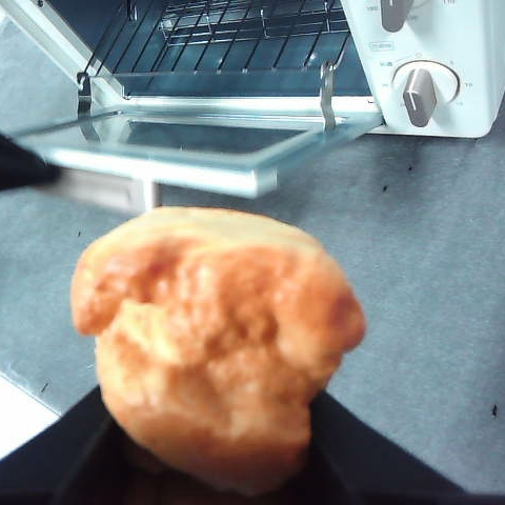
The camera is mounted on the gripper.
<question>Width across the orange-golden bread, please.</question>
<answer>47 mm.</answer>
